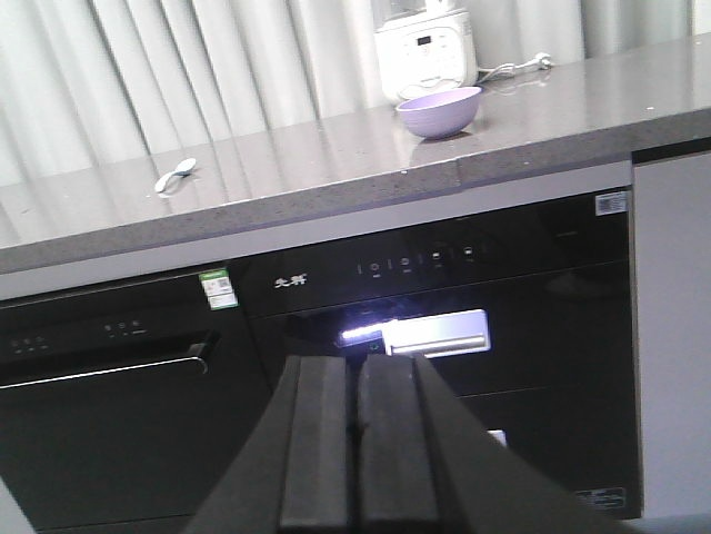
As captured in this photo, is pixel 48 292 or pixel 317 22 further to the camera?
pixel 317 22

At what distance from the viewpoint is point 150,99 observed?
55.63 inches

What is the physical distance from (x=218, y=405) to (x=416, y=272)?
42.2 centimetres

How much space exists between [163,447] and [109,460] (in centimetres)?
11.1

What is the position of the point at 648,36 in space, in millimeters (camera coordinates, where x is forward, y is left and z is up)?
(1263, -663, 483)

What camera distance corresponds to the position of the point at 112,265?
875 millimetres

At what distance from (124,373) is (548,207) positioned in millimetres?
734

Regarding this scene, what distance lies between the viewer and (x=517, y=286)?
32.71 inches

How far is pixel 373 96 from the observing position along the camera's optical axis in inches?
53.17

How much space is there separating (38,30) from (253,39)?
56.2 centimetres

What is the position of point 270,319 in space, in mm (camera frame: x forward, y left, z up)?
(895, 137, -115)

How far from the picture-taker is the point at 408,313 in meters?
0.866

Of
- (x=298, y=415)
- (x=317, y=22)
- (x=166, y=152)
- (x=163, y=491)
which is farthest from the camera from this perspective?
(x=166, y=152)

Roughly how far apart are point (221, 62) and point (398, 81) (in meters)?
0.473

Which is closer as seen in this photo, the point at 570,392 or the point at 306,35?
the point at 570,392

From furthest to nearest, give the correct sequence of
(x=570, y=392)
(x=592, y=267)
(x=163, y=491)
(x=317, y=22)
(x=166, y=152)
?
(x=166, y=152) > (x=317, y=22) > (x=163, y=491) > (x=570, y=392) > (x=592, y=267)

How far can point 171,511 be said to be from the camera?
1060 millimetres

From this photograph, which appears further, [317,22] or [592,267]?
[317,22]

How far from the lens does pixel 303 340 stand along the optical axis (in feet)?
2.968

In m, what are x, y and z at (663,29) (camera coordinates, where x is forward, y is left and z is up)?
(1.244, -0.689, 0.491)

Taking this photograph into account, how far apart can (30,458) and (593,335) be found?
101.4cm

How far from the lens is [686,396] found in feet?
2.864

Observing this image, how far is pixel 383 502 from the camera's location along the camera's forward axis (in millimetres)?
74
